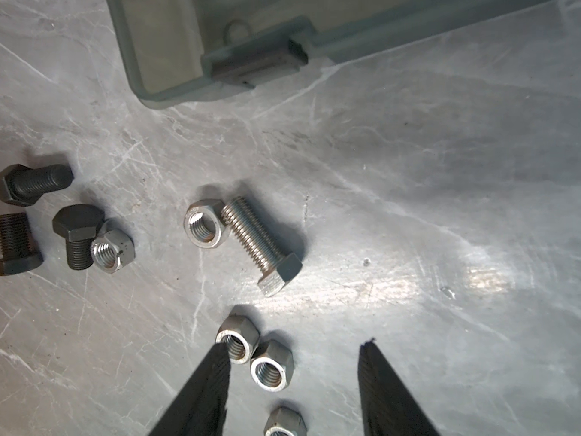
find the forward offset of the silver bolt at pixel (x=260, y=246) from the fingertips along the approach axis
[inches] Format: JSON
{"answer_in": 2.4}
Side offset from my fingertips to the silver bolt at pixel (x=260, y=246), in inches? Format: JSON Positive means left.
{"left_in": 0.7}
